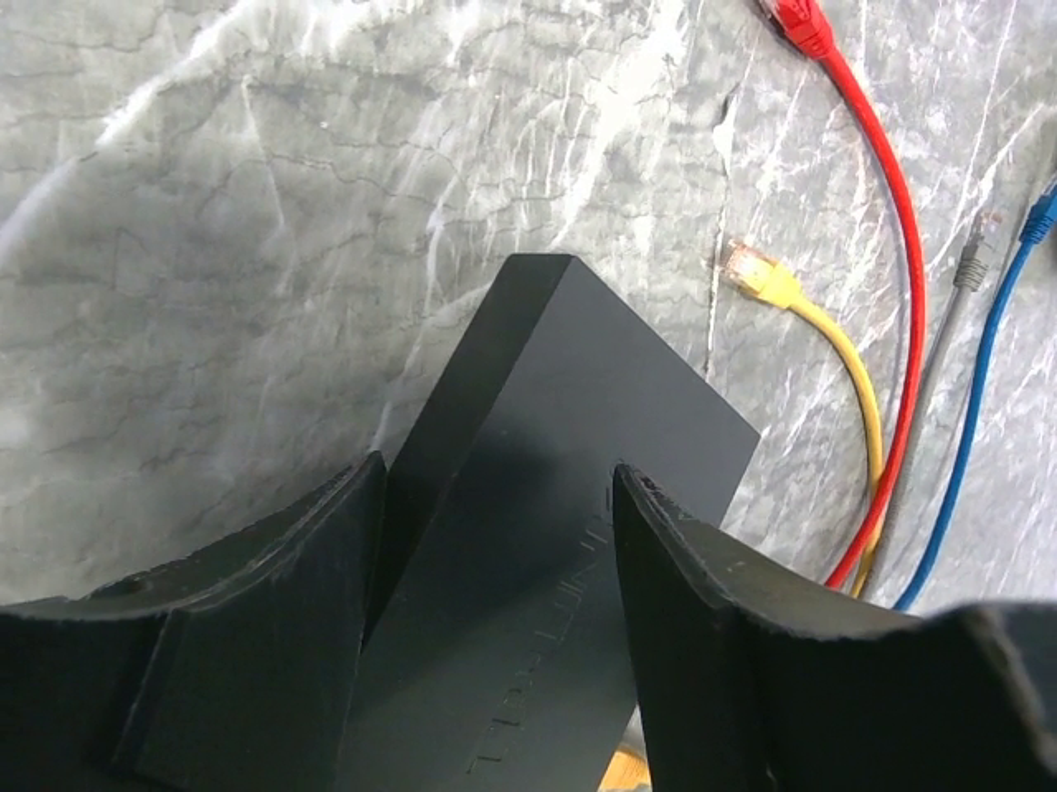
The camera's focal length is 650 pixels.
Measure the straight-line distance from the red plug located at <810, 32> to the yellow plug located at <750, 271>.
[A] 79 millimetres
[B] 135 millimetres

A

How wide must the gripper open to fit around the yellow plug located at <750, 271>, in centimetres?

1.5 centimetres

